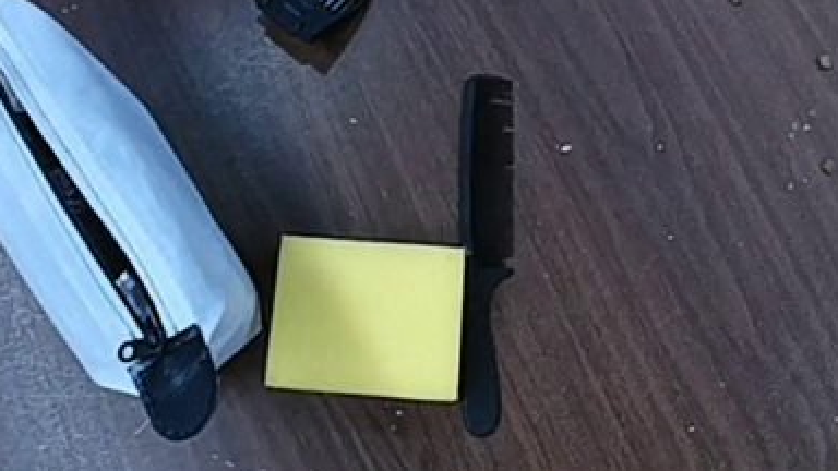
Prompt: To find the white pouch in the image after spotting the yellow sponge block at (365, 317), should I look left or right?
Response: left

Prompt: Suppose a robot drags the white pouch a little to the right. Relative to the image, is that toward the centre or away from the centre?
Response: toward the centre

